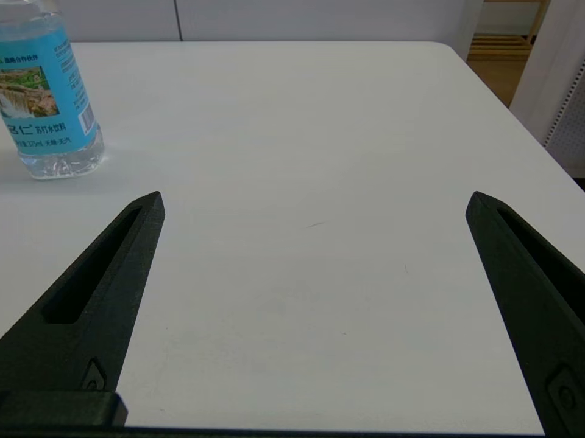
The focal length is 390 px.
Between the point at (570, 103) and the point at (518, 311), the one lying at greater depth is the point at (570, 103).
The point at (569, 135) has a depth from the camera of 1.246m.
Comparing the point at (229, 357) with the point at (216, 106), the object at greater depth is the point at (216, 106).
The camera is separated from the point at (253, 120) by 0.424m.
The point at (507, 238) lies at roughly 0.108m from the camera.
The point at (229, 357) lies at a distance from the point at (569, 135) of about 1.390m.
